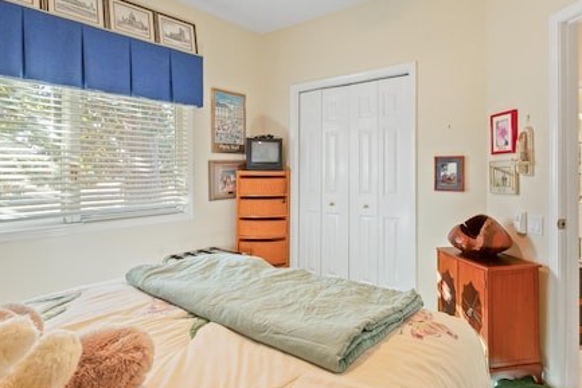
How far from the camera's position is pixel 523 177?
2.11 m

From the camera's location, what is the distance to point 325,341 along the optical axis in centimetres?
98

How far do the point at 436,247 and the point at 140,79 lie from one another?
2.60m

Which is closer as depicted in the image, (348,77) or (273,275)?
(273,275)

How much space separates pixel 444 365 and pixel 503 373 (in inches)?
56.5

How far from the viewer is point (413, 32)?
8.87 ft

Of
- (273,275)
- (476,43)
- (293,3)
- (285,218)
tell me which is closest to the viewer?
(273,275)

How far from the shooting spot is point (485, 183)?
2.45 metres

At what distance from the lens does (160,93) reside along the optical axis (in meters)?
2.84

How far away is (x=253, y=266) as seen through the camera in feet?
5.55

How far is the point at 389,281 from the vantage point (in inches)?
118

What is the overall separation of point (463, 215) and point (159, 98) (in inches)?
99.3

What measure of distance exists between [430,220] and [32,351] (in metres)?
2.55

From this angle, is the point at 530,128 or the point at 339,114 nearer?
the point at 530,128

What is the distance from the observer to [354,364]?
3.19 ft

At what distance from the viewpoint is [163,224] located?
3011 mm

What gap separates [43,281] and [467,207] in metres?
2.89

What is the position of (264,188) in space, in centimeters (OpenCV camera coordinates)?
(-25, -7, 346)

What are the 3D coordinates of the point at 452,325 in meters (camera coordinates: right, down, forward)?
(0.56, 0.45, 1.22)

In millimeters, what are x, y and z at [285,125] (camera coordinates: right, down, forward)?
(-40, -724, 3618)

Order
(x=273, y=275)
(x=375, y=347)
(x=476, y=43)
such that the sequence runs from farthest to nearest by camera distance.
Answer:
(x=476, y=43), (x=273, y=275), (x=375, y=347)

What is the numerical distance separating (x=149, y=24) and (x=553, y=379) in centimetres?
361

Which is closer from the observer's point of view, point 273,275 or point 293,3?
point 273,275
